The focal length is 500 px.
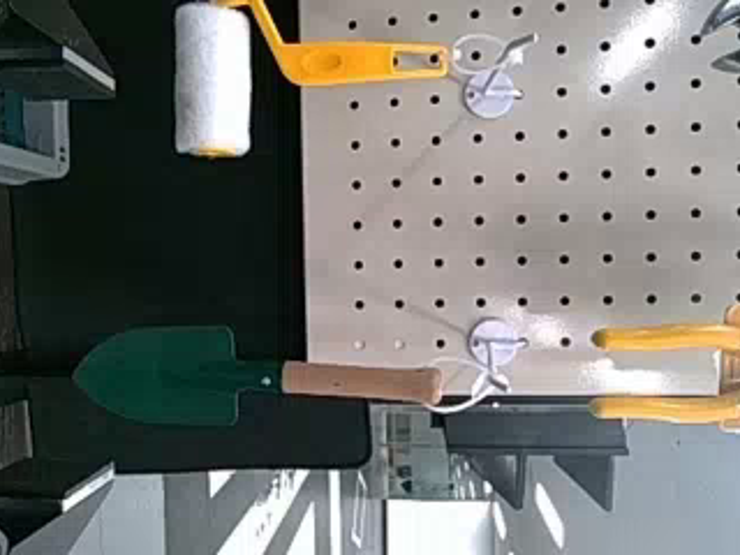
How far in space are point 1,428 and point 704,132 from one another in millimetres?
575

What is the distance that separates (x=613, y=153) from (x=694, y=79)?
0.071 meters

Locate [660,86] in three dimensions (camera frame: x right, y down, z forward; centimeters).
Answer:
(19.5, -12.9, 34.0)

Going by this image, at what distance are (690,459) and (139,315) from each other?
8.262ft

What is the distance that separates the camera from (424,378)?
271 mm

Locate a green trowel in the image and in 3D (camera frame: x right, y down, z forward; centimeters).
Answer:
(248,378), at (-6.9, 5.7, 28.3)

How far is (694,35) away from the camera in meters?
0.337

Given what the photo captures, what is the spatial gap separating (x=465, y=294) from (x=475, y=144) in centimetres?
10.6

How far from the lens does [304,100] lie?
0.365 meters

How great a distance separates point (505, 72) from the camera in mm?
350

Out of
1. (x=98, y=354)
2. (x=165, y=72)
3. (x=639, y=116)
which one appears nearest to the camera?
(x=98, y=354)

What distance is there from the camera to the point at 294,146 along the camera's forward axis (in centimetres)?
38.9

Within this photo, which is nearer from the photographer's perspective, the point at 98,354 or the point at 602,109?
the point at 98,354

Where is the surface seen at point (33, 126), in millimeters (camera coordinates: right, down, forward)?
(-178, -80, 258)

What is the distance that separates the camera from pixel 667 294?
344 mm

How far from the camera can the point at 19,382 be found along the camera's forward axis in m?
0.403

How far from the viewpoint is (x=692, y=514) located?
2199mm

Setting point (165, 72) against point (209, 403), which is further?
point (165, 72)
